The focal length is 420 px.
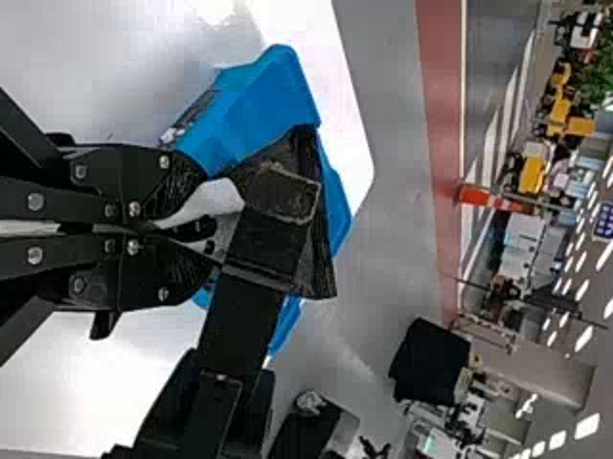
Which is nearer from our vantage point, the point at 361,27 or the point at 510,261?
the point at 361,27

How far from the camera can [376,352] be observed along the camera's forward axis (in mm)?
4170

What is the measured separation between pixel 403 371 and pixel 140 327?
16.057ft

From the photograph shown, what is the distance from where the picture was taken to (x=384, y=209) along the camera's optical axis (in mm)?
3130

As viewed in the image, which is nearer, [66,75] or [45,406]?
[66,75]

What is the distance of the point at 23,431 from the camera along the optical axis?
374 millimetres

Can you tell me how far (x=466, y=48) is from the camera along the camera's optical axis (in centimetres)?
355.1

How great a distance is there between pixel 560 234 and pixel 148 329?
9804 millimetres

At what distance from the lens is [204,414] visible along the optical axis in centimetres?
18.6

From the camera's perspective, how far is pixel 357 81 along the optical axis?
2214 mm

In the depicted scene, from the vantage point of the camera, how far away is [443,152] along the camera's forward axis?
396.3 cm

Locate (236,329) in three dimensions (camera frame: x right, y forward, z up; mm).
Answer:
(-30, 186, -44)

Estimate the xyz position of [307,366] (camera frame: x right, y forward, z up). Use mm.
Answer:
(14, 2878, -948)

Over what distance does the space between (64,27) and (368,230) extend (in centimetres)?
276.5

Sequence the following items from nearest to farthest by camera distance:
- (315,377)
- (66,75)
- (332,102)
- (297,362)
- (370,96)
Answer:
1. (66,75)
2. (332,102)
3. (370,96)
4. (297,362)
5. (315,377)

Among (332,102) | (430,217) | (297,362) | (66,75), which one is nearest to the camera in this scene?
(66,75)

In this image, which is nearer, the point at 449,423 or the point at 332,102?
the point at 332,102

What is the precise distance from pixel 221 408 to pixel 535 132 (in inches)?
375.98

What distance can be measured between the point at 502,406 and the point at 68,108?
8.897 m

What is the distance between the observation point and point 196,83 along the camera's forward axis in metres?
0.415

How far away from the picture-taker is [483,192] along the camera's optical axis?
472.4cm

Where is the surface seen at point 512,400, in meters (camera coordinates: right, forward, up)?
(3.898, 7.482, -3.255)

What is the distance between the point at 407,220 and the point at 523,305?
5.885 m
